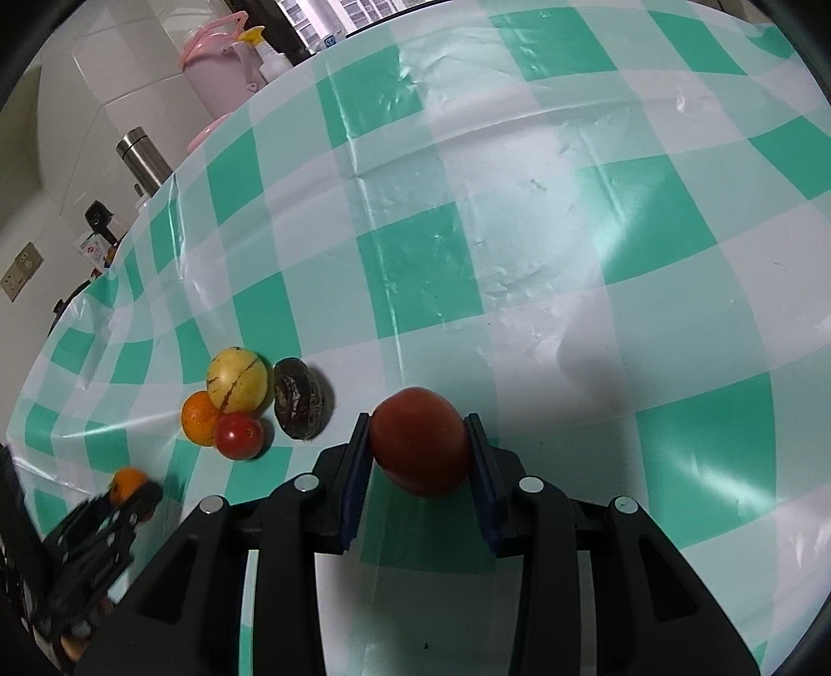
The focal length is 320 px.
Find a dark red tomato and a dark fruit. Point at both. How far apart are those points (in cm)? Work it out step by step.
Dark red tomato: at (419, 444), depth ≈ 9.6 cm
Dark fruit: at (298, 398), depth ≈ 14.8 cm
Difference in the image plane ≈ 5.9 cm
Depth difference = 14.8 - 9.6 = 5.2 cm
Straight-line distance = √(difference in the image plane² + depth difference²) = √(5.9² + 5.2²) = 7.9 cm
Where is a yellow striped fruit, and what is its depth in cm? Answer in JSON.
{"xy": [238, 374], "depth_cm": 17.1}
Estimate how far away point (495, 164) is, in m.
0.130
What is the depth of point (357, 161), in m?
0.150
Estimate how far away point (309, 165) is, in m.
0.159
